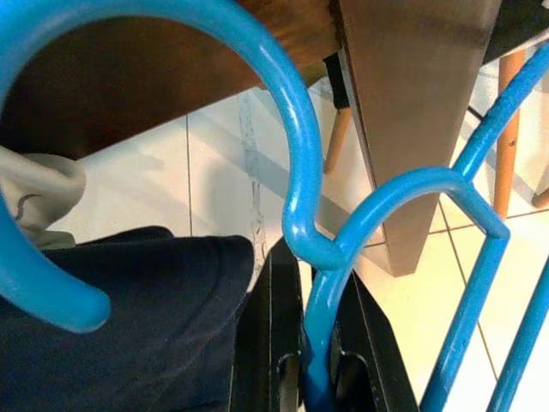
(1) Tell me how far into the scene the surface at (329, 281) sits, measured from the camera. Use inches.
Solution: approx. 2.8in
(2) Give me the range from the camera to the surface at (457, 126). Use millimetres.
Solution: approx. 174mm
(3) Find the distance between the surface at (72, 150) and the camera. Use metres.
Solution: approx. 0.145m
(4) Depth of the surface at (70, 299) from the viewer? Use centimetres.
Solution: approx. 6.3cm
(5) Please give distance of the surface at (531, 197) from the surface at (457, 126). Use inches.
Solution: approx. 29.1in
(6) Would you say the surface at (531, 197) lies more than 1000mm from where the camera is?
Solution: no
